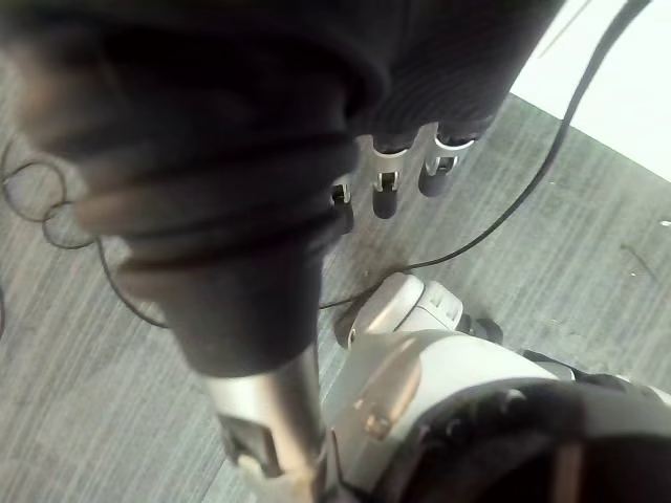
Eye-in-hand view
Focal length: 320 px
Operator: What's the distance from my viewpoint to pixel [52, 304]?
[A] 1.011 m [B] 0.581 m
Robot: [B]
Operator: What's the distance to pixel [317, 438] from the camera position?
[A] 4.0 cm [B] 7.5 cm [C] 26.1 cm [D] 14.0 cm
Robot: [B]
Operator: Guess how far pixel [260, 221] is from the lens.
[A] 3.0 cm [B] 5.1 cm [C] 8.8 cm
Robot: [B]
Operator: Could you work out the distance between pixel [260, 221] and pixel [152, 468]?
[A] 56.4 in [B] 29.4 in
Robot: [B]
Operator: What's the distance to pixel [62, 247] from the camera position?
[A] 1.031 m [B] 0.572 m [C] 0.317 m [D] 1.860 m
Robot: [B]
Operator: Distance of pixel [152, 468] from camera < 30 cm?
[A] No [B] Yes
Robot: [A]
